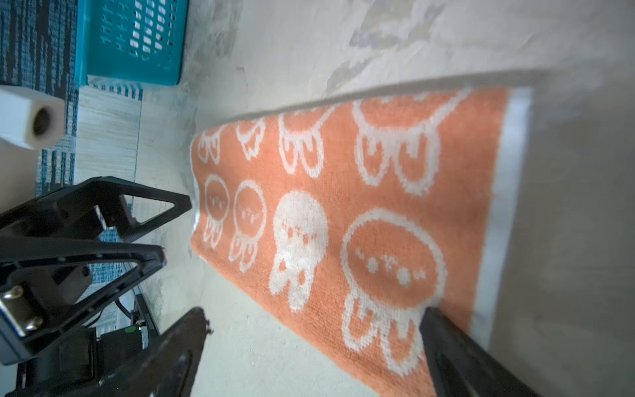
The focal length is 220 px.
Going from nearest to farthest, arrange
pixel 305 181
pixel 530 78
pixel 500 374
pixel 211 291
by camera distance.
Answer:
pixel 500 374 < pixel 530 78 < pixel 305 181 < pixel 211 291

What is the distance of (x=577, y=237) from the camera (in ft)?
0.25

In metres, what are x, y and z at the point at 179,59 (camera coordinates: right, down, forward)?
(-0.202, -0.191, 0.335)

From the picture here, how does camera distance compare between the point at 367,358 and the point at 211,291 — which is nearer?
the point at 367,358

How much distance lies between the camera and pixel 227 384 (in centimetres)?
22.7

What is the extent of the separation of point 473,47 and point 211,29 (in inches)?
11.54

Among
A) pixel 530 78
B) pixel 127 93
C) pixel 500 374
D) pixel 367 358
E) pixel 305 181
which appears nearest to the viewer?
pixel 500 374

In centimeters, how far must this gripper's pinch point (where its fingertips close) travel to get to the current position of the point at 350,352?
4.2

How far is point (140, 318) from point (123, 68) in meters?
0.41

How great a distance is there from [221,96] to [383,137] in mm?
214

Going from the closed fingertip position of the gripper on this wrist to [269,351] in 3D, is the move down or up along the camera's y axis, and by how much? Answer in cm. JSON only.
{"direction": "down", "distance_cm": 7.0}

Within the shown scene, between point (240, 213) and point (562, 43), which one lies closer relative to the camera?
point (562, 43)

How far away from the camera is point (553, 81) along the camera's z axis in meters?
0.08

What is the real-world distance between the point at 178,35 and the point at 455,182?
1.335 ft

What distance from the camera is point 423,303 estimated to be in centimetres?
10.0

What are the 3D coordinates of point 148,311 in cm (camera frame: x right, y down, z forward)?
(-31.7, 20.8, 42.6)

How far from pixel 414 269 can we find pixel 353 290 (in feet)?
0.12

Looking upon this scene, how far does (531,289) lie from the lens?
0.08m

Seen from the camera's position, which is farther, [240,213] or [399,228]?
[240,213]

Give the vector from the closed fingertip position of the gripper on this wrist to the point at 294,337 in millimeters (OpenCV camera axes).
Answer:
(-13, 48, 70)

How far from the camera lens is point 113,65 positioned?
0.28 meters

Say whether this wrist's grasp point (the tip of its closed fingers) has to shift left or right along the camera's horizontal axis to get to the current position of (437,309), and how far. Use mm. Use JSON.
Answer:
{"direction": "right", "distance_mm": 50}

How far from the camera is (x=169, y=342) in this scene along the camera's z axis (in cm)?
7.3

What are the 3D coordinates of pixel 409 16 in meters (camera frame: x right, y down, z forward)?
(0.049, -0.086, 0.115)

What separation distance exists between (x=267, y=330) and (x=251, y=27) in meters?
0.26

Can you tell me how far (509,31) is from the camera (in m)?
0.09

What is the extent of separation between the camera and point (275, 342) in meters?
0.18
